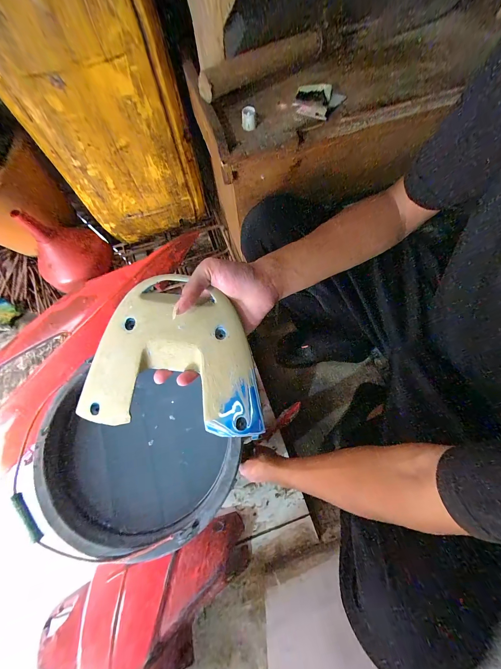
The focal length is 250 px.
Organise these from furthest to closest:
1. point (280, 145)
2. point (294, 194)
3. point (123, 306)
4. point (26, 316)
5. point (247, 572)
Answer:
point (26, 316) → point (247, 572) → point (294, 194) → point (280, 145) → point (123, 306)

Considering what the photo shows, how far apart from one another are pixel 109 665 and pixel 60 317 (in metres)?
0.540

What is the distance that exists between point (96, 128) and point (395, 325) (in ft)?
2.121

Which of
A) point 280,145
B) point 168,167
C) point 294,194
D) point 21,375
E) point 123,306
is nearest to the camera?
point 123,306

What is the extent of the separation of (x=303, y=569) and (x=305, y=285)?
1.756 ft

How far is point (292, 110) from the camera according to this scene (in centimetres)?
32.7

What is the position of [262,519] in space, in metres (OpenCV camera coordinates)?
(0.028, 0.417, 0.539)

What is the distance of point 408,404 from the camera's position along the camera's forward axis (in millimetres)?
540

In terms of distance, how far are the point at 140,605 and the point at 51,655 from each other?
0.530 feet

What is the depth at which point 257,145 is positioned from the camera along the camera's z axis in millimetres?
319

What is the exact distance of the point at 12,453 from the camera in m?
0.470

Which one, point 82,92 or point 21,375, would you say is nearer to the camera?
point 82,92

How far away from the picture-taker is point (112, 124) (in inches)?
14.19

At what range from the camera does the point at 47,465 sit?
0.373 meters

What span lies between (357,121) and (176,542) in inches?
24.21

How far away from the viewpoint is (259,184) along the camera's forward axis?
0.378m

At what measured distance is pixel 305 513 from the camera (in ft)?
1.775

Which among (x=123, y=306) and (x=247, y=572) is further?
(x=247, y=572)

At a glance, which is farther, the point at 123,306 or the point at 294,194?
the point at 294,194

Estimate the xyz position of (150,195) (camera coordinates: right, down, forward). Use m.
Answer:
(-0.184, -0.253, 0.469)

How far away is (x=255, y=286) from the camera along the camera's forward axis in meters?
0.279

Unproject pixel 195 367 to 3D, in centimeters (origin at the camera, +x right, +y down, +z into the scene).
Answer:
(-6.2, 3.9, 28.0)

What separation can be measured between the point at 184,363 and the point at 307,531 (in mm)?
516
